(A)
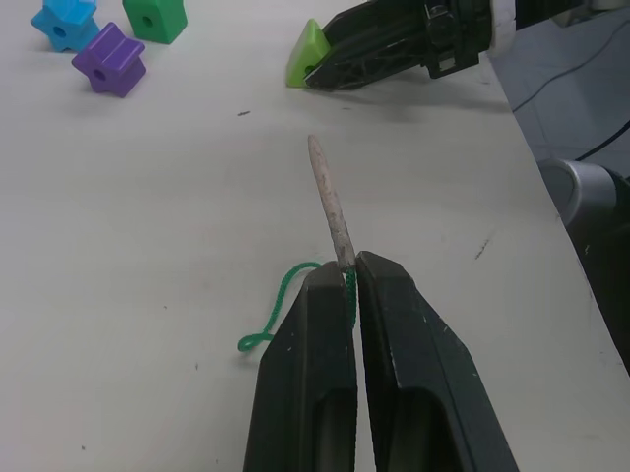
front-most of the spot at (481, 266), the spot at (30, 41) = the spot at (481, 266)
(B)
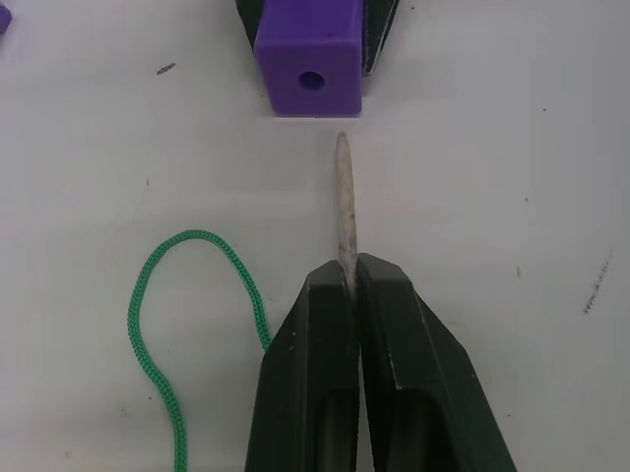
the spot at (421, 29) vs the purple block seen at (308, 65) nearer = the purple block seen at (308, 65)
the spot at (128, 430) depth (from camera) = 0.098 metres
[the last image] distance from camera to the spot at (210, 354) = 0.103 metres
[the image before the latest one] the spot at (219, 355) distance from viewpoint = 0.152 metres
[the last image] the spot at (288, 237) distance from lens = 0.111 metres
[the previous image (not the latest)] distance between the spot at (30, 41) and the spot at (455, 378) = 0.344 metres
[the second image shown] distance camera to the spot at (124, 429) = 0.099 metres
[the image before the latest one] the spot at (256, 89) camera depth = 0.244 metres
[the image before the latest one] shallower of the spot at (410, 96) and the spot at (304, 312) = the spot at (304, 312)
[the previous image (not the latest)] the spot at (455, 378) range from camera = 0.062 metres
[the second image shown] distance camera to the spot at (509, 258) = 0.104 metres
